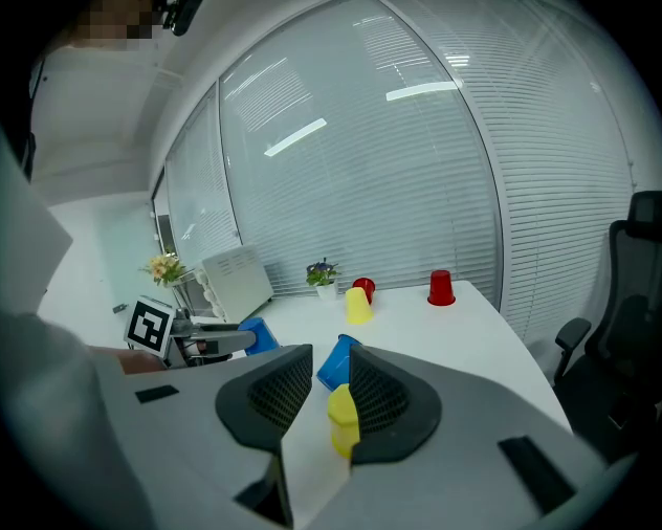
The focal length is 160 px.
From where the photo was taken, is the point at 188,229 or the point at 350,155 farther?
the point at 188,229

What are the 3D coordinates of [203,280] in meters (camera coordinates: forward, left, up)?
(0.423, 0.405, -0.047)

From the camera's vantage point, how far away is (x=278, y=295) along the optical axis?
0.746m

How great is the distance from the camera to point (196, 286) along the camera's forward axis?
503 mm

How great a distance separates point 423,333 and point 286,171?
0.714 meters

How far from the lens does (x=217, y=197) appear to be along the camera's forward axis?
77.8cm

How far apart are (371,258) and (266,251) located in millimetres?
492

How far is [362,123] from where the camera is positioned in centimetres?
43.3

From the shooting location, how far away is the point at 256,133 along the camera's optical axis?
585 millimetres

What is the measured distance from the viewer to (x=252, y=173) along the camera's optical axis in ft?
2.121

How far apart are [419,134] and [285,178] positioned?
20.48 inches

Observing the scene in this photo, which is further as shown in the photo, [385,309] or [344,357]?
[385,309]

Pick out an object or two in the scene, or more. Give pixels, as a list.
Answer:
- upside-down yellow cup (343,420)

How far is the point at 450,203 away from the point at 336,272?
468 millimetres

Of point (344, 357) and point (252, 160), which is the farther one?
point (252, 160)

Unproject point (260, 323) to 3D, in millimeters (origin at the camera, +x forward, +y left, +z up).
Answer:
(241, 117, -96)

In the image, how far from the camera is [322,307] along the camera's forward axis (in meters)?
0.526

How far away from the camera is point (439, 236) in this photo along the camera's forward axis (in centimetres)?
45.1
